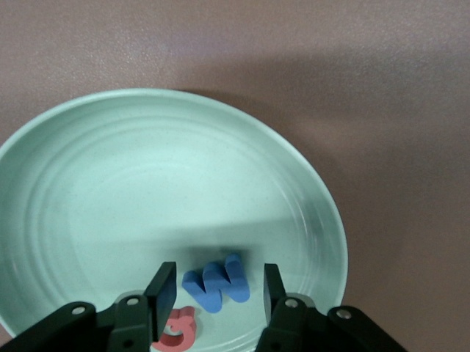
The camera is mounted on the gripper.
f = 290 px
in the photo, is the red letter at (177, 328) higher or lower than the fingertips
The red letter at (177, 328) is lower in the photo.
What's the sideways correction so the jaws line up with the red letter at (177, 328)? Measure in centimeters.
Roughly 2.9 centimeters left for the red letter at (177, 328).
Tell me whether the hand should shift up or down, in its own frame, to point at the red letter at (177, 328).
To aim directly at the red letter at (177, 328), the end effector must shift, in its own frame, down.
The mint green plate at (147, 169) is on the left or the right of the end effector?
left
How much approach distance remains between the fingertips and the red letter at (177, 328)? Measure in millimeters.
Around 20 millimeters to go.
